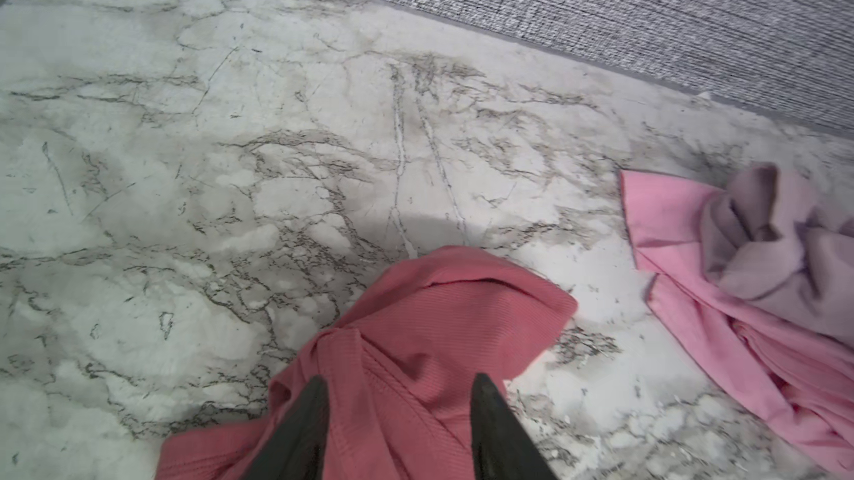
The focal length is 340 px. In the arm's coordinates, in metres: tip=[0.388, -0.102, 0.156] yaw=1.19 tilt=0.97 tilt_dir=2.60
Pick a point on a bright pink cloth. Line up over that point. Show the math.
Bright pink cloth: at (801, 380)
Going straight down, the gripper lands at: (358, 394)
Offset right in the image ≈ 0.361 m
Offset up in the image ≈ 0.003 m
Image right, in the arm's axes = (cos(yaw), sin(yaw)) = (cos(1.19), sin(1.19)) = (0.372, 0.928)
Image up, in the arm's axes = (-sin(yaw), cos(yaw)) = (-0.928, 0.372)
Move = offset right × image right + offset up × image up = 0.361 × (0.372, 0.928) + 0.003 × (-0.928, 0.372) = (0.132, 0.336) m
Goal = tip + move = (0.388, -0.102) + (0.132, 0.336) = (0.520, 0.234) m
Length of the move = √(0.132² + 0.336²) = 0.361 m
Lined up already (within 0.02 m)? 0.361 ≥ 0.02, so no
